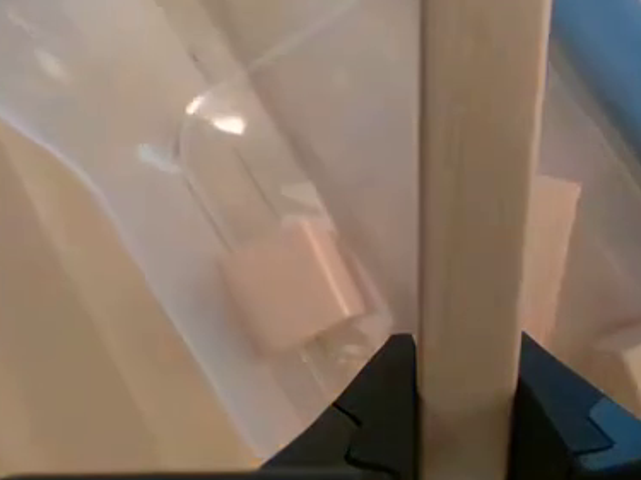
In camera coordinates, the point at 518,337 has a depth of 0.071 metres.
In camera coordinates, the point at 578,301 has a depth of 0.169 metres.
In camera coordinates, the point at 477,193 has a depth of 0.066 metres.
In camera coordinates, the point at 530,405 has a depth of 0.070 metres.
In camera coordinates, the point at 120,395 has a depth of 0.195 metres.
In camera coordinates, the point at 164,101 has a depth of 0.206 metres.
